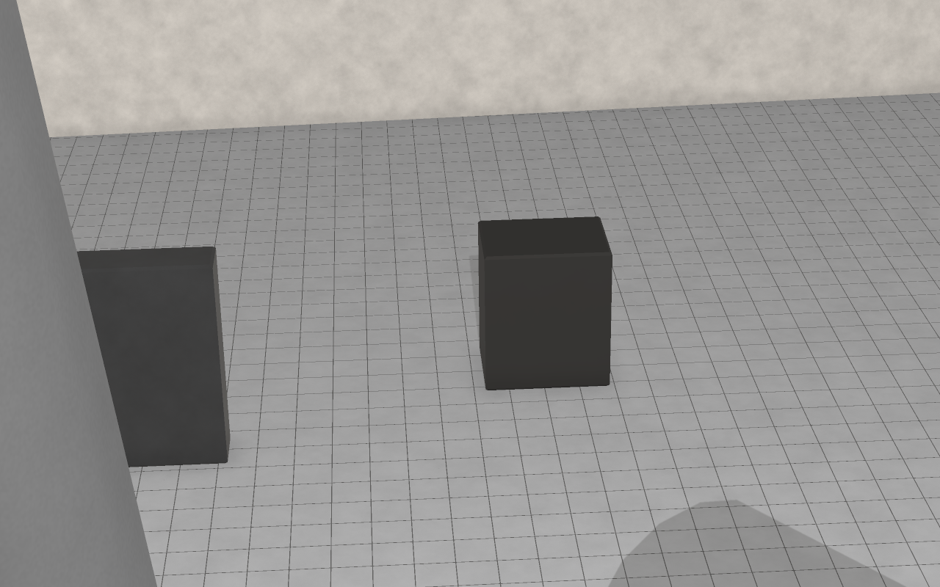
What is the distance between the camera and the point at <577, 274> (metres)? 2.82
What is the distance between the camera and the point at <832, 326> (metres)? 3.09
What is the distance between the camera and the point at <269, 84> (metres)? 3.97
